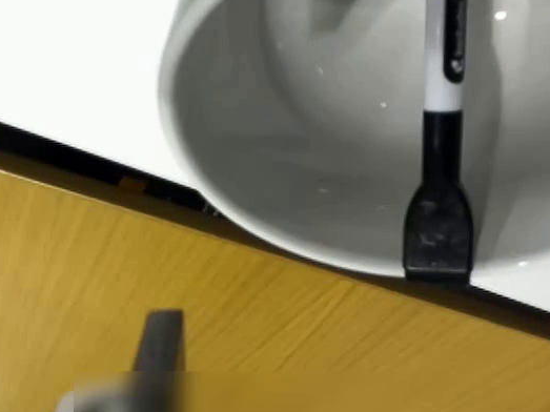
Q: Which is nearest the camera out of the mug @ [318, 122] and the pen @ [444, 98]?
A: the pen
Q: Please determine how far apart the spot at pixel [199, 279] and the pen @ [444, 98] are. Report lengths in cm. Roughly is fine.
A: 26 centimetres
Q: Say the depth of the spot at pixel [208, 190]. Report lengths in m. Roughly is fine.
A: 0.20 metres
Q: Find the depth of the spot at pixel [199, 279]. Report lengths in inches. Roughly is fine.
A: 17 inches
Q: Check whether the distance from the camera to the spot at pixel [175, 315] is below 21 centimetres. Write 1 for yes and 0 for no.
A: 1
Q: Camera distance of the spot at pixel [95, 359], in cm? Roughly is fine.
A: 56 centimetres
